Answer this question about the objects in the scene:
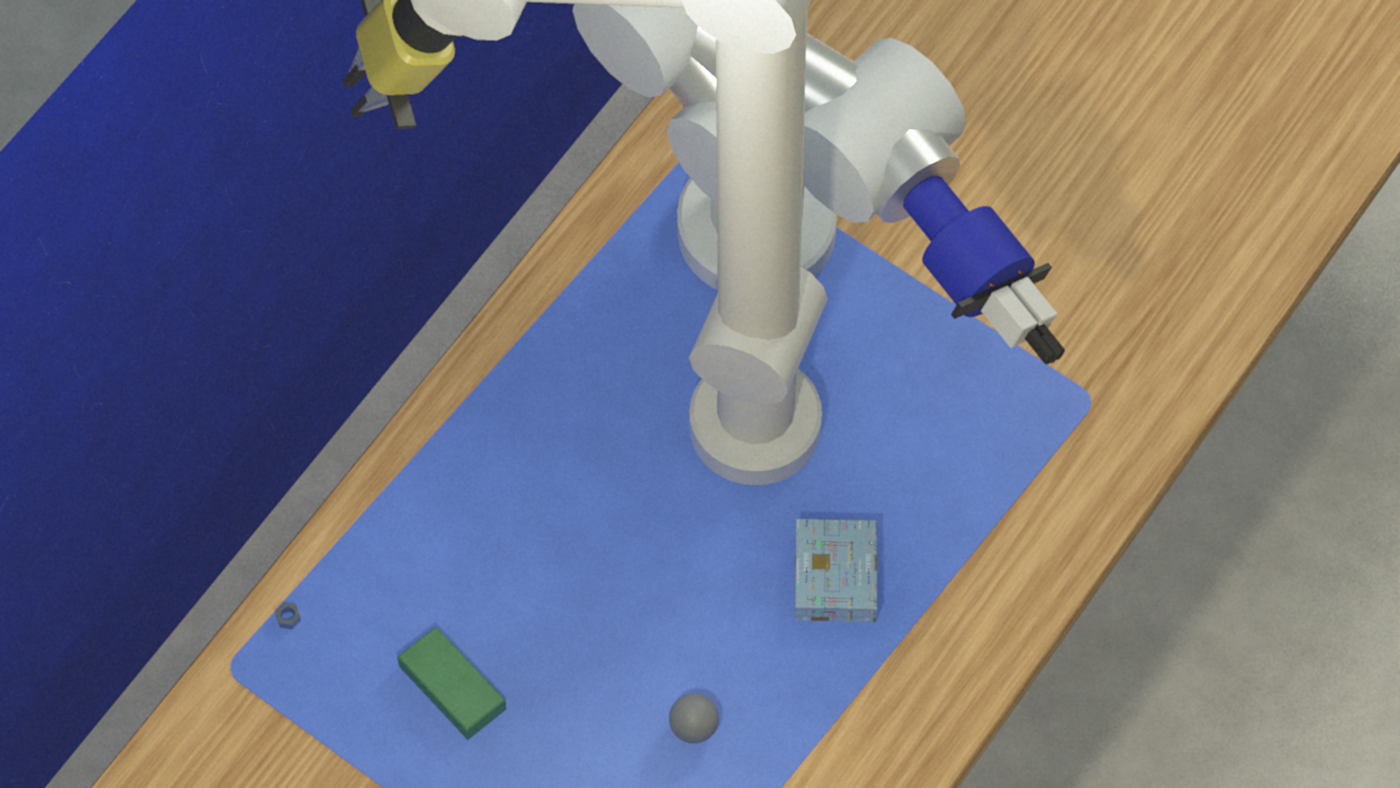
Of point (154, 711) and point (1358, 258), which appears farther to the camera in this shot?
point (1358, 258)

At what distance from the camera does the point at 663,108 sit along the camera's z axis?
378.6 cm

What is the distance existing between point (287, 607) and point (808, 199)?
60.3 centimetres

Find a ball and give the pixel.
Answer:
[693, 718]

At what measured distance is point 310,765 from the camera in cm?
347.3

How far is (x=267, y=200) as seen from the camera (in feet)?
12.722

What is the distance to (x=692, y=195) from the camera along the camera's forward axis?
369.9 cm

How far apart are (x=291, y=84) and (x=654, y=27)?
1.523 feet

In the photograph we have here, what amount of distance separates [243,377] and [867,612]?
0.830m

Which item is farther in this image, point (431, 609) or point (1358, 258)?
point (1358, 258)

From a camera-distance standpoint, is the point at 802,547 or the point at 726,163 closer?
the point at 726,163

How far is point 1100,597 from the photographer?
4279mm

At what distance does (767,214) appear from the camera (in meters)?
3.237

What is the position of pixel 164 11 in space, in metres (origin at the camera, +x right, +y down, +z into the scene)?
(-0.455, -0.325, 3.473)

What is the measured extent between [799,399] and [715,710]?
1.006ft

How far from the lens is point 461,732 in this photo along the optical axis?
348.1cm

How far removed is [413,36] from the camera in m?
3.253

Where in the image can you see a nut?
[284, 610]

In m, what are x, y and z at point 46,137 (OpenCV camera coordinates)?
(-0.544, -0.213, 3.404)
